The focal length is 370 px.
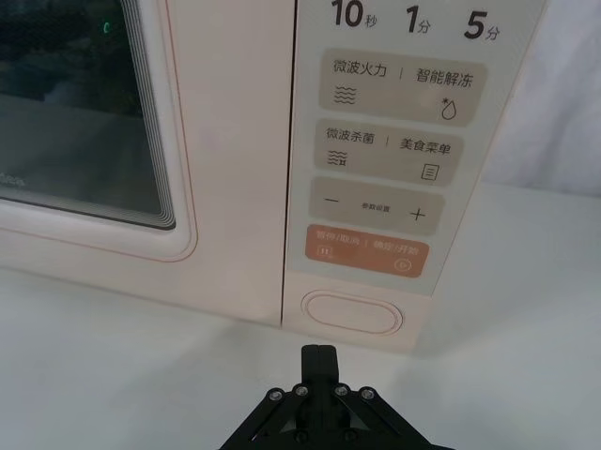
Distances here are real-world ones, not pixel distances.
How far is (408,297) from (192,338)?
0.14 m

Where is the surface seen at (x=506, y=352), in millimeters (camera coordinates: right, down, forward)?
(138, 84, 244)

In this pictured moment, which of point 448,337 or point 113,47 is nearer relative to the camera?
point 113,47

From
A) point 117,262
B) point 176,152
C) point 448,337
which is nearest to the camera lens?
point 176,152

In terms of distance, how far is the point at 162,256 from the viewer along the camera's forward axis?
21.7 cm

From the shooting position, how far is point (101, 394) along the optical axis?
0.21 meters

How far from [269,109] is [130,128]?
0.243ft

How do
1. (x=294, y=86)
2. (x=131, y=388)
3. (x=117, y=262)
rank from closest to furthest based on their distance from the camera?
(x=294, y=86), (x=131, y=388), (x=117, y=262)

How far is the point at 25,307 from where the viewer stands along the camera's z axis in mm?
248

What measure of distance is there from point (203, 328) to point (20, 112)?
0.521 feet

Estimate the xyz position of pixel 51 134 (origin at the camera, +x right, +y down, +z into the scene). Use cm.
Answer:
(-12.9, -4.8, 19.0)

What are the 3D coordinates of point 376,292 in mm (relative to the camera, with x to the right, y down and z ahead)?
(40, 34, 195)

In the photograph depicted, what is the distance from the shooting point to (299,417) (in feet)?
0.43

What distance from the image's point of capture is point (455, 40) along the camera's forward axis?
0.403 ft

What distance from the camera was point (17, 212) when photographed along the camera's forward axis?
226 mm

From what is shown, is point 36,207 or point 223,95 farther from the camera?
point 36,207

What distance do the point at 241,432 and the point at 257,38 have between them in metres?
0.14

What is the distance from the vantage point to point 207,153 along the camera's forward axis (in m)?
0.17

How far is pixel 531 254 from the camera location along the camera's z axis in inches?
12.86

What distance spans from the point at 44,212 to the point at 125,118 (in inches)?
3.85

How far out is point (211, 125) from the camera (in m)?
0.16

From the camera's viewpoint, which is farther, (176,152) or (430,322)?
(430,322)

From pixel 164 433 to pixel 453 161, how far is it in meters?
0.19
